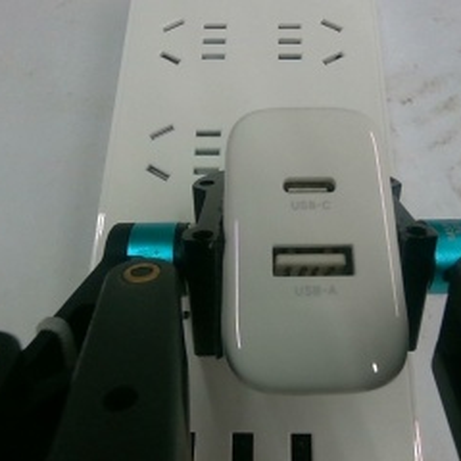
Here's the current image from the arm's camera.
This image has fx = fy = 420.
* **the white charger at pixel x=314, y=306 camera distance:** 7.7 centimetres
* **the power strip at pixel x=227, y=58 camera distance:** 13.8 centimetres
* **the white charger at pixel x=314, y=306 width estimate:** 3.3 centimetres
